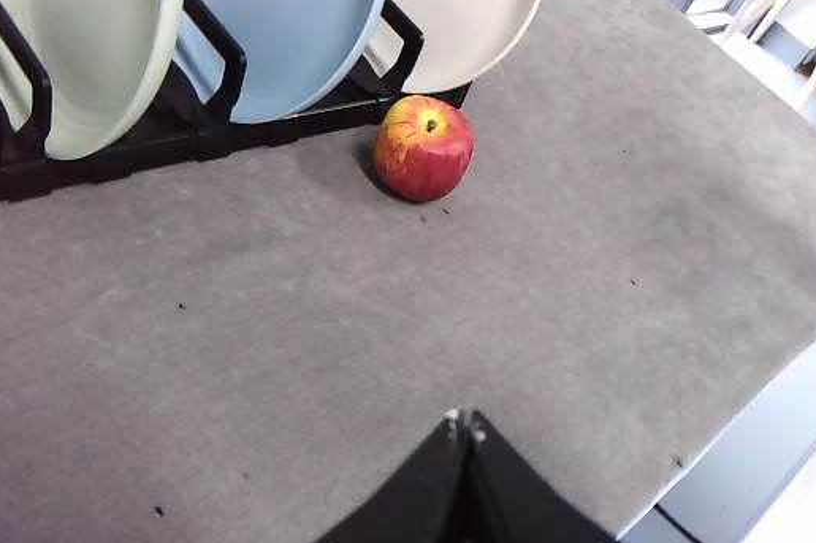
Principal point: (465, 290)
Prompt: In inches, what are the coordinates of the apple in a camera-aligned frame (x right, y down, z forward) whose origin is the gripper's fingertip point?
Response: (-1.0, -5.2, 14.4)

